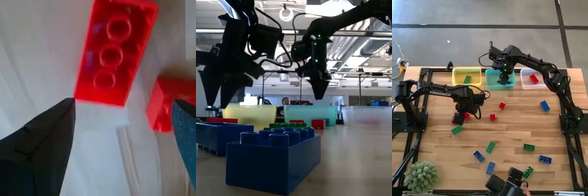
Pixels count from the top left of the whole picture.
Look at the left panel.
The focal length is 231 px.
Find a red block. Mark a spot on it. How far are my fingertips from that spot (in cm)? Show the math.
Where the fingertips would meet: at (128, 110), depth ≈ 11.0 cm
Red block: at (115, 47), depth ≈ 12.1 cm
Ahead = object depth - fingertip depth = 12.1 - 11.0 = 1.1 cm
Right of the fingertips ≈ -0.6 cm
Down from the fingertips ≈ -3.1 cm
Total distance = sqrt(ahead^2 + right^2 + down^2) = sqrt(1.1^2 + (-0.6)^2 + (-3.1)^2) = 3.3 cm
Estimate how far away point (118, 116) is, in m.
0.174
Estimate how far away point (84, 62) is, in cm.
12.6
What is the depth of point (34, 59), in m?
0.145
